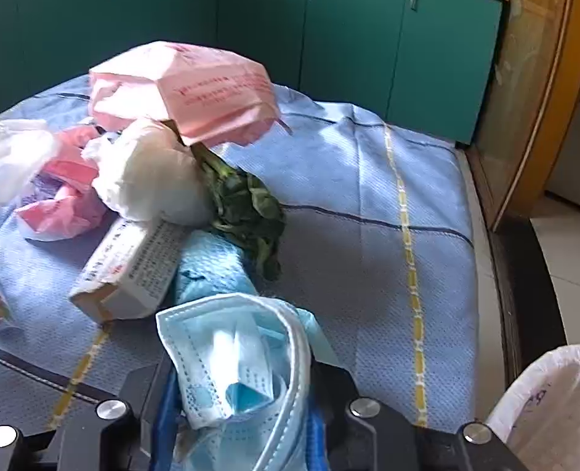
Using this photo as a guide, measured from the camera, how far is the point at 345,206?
276 millimetres

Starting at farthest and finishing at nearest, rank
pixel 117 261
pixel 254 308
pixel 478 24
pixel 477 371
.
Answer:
pixel 478 24 → pixel 477 371 → pixel 117 261 → pixel 254 308

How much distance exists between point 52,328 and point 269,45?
1704mm

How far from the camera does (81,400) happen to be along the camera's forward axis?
0.136 meters

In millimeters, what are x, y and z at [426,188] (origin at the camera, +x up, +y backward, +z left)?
(40, -311, -118)

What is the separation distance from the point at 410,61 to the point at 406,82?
0.097m

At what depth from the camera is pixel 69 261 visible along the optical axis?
200mm

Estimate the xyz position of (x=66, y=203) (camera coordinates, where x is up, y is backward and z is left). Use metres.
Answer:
(0.019, -0.189, 0.126)

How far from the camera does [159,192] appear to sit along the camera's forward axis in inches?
6.63

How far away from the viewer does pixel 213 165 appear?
17.8 centimetres

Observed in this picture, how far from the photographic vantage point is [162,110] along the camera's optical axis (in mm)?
175

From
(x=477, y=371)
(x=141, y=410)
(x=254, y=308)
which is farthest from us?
(x=477, y=371)

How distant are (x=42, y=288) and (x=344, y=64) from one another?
5.396 feet

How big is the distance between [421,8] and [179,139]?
1.584m

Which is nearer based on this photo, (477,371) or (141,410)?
(141,410)

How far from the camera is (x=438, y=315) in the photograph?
20.5 centimetres

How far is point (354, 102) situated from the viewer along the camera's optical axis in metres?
1.666

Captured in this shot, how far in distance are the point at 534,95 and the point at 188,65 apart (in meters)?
1.204

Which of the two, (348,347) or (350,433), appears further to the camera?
(348,347)

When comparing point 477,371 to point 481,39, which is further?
point 481,39

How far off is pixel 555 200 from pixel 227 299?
188.8 centimetres

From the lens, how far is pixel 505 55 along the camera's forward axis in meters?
1.246

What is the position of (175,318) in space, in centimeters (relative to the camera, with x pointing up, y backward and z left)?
(-2.4, -10.5, 3.3)
